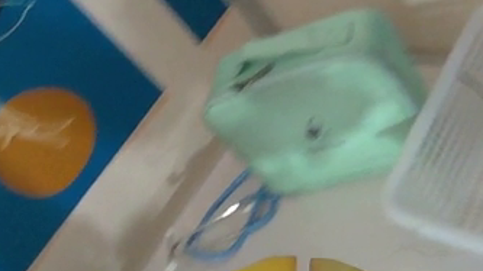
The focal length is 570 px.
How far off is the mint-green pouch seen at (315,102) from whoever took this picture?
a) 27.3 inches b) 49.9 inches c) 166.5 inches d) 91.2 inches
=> a) 27.3 inches
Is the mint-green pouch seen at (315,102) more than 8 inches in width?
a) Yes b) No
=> a) Yes
